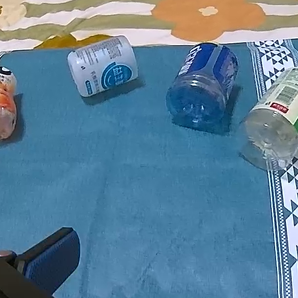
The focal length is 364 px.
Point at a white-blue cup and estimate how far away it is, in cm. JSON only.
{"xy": [102, 66], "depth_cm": 41.8}
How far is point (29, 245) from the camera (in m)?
0.324
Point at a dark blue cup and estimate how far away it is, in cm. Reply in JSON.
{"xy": [203, 85], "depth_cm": 37.2}
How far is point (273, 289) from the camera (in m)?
0.295
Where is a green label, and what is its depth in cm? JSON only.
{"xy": [285, 117], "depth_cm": 34.2}
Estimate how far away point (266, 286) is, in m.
0.297
